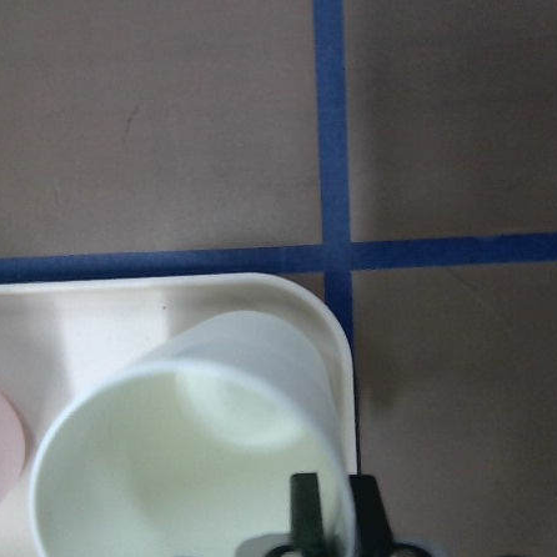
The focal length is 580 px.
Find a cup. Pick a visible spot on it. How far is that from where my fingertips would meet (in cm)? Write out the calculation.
Where the fingertips would meet: pixel (341, 509), depth: about 16.0 cm
Cup: pixel (170, 465), depth: about 20.0 cm
Ahead = object depth - fingertip depth = 20.0 - 16.0 = 4.0 cm
Right of the fingertips: about -5.6 cm
Down from the fingertips: about -0.1 cm
Distance = sqrt(ahead^2 + right^2 + down^2) = sqrt(4.0^2 + (-5.6)^2 + (-0.1)^2) = 6.9 cm
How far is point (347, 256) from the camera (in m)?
0.21
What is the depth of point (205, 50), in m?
0.20
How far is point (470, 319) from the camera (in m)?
0.21
